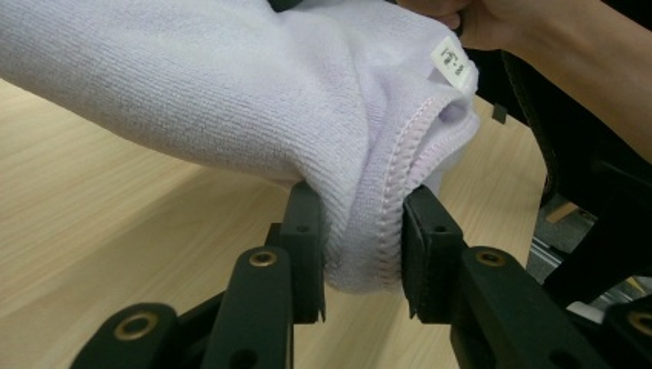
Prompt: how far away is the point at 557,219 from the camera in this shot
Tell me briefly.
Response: The depth is 1414mm.

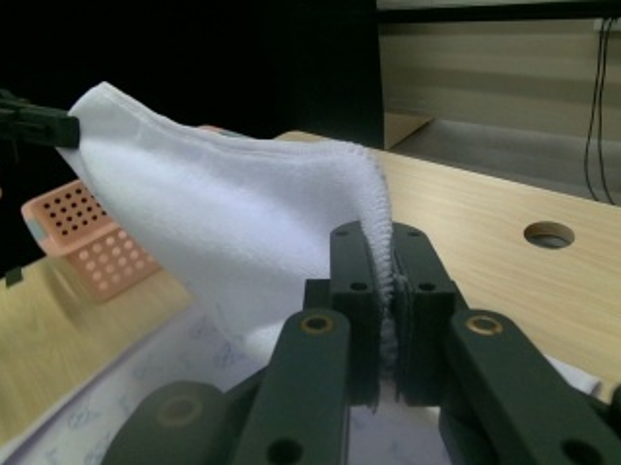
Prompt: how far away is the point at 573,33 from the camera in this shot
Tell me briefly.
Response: The depth is 1211mm.

